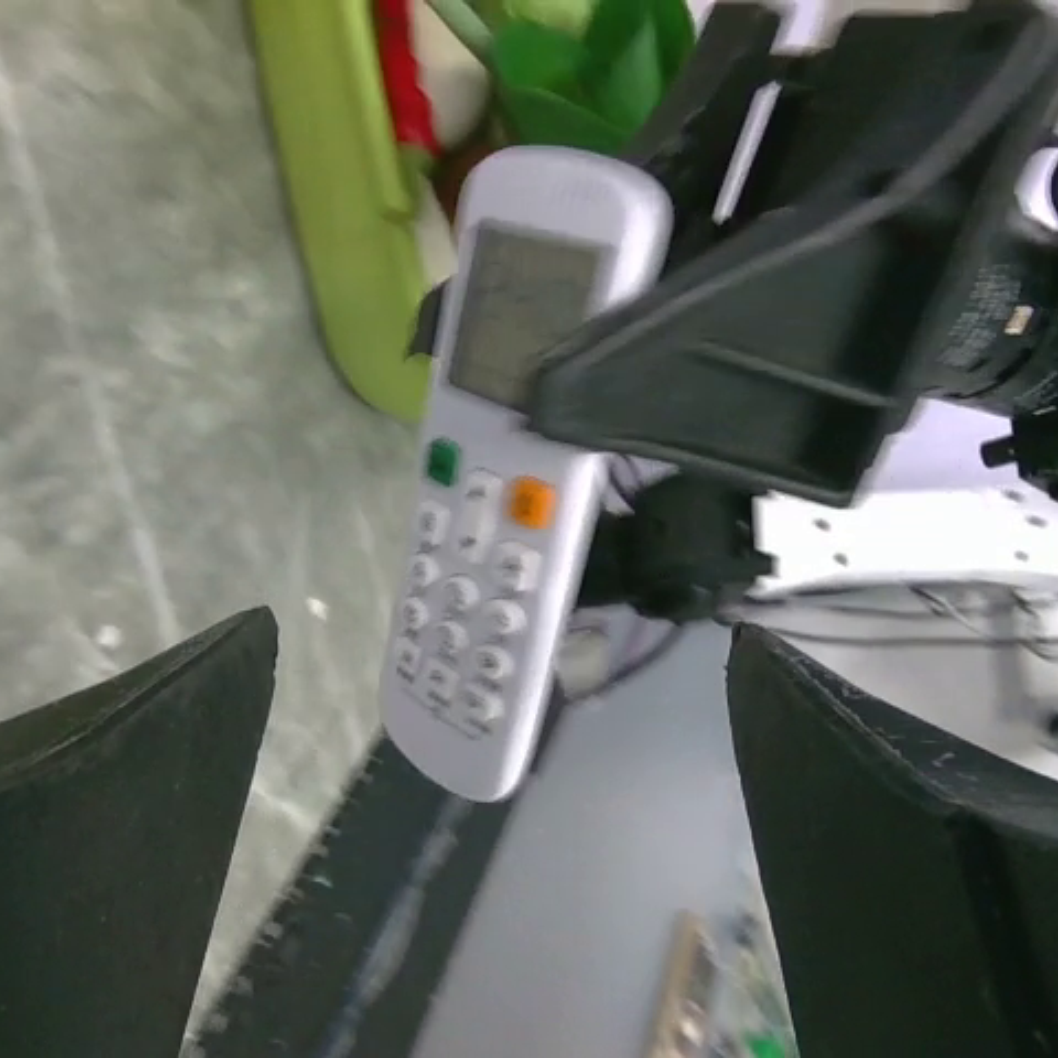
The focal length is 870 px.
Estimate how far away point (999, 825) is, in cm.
6.6
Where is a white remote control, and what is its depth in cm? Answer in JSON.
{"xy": [560, 230], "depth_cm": 16.8}
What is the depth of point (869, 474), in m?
0.188
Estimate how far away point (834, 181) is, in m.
0.166
